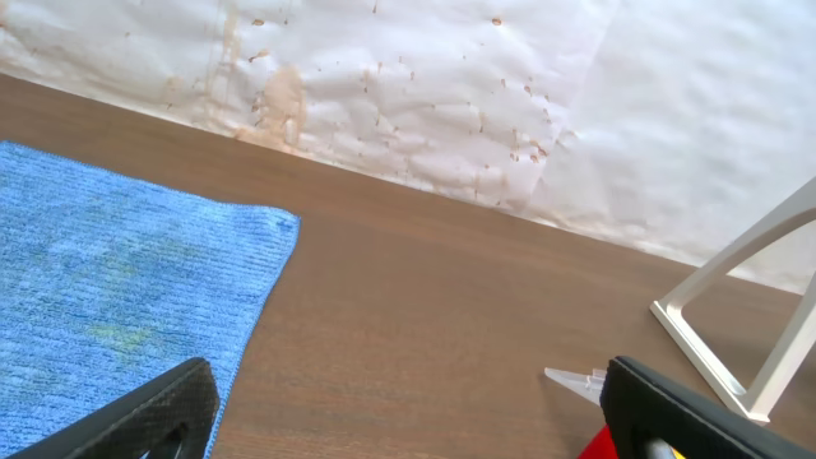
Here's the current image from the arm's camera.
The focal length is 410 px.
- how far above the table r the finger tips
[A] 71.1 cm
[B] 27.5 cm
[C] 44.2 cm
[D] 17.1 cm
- [D]
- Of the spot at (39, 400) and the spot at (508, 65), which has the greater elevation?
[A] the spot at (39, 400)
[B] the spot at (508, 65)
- [B]
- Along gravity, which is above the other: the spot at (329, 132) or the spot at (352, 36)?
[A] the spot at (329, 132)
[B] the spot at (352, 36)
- [B]
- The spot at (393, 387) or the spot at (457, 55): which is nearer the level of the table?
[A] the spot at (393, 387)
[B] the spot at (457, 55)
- [A]
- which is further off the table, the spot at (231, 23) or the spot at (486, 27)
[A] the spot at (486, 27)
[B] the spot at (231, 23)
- [A]
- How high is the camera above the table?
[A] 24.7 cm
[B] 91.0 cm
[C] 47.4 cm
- [A]
